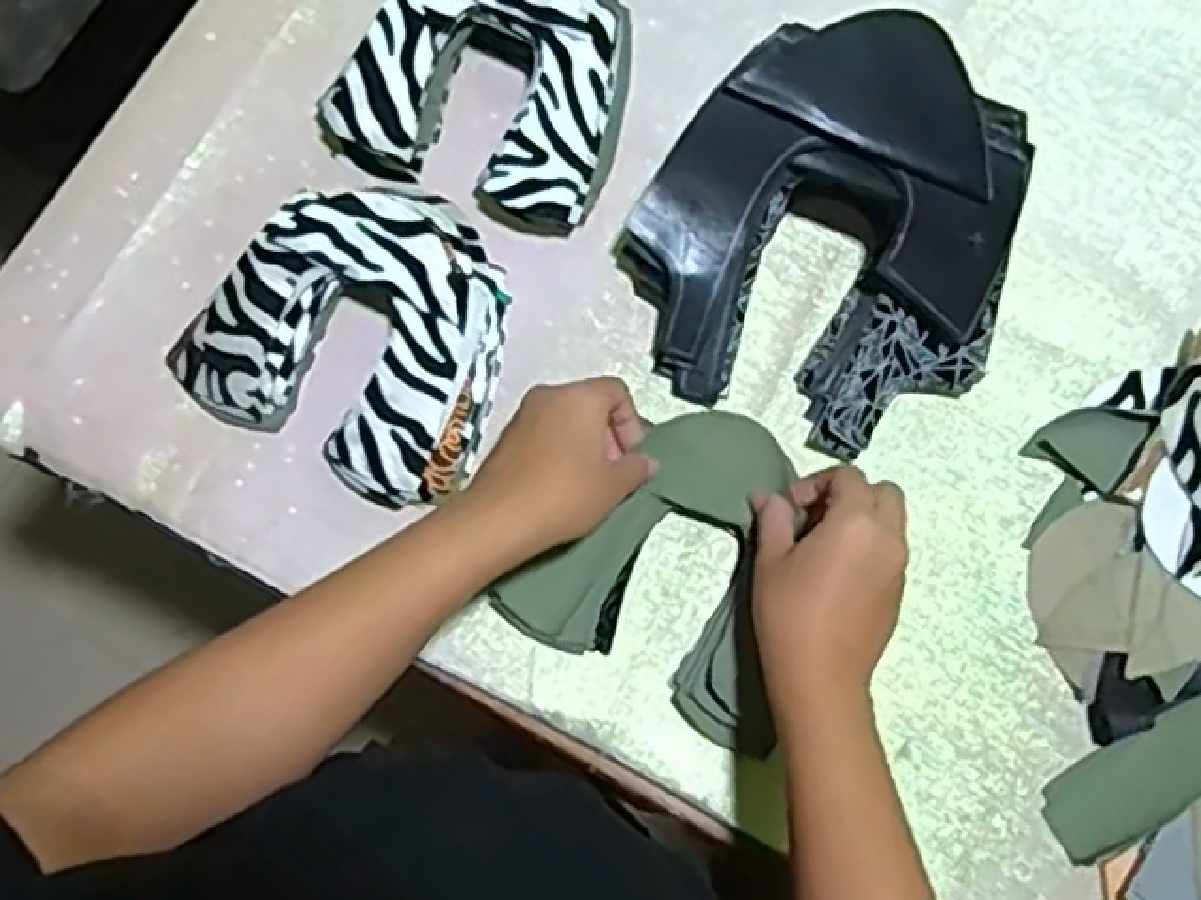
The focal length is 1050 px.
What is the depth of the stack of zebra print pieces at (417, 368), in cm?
58.6
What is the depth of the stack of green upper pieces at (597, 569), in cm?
55.6
